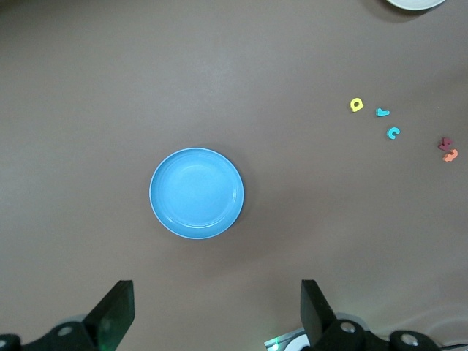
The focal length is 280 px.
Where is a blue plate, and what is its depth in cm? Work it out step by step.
Pixel: (197, 193)
Edge pixels: (149, 193), (244, 193)
Size in the image = 244 − 149 = 95 px
Real size ≈ 20.0 cm
Distance from the camera = focal length × real size / size in the image = 280 × 20.0 / 95 = 58.9 cm
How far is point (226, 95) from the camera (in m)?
0.582
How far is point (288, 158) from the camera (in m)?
0.612
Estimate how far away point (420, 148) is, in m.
0.616
